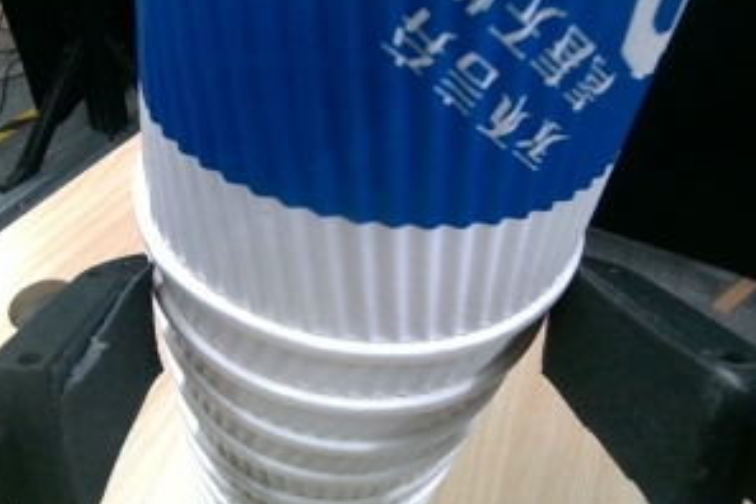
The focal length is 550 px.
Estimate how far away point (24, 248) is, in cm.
43.3
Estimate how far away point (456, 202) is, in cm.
5.6
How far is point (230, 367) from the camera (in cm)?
7.7
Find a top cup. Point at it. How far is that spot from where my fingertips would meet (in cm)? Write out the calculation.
Where the fingertips would meet: pixel (345, 288), depth ≈ 11.4 cm
Top cup: pixel (393, 90), depth ≈ 4.9 cm
Forward = object depth - fingertip depth = 4.9 - 11.4 = -6.5 cm
Right of the fingertips ≈ -0.1 cm
Down from the fingertips ≈ -2.2 cm
Total distance = sqrt(forward^2 + right^2 + down^2) = sqrt((-6.5)^2 + (-0.1)^2 + (-2.2)^2) = 6.9 cm
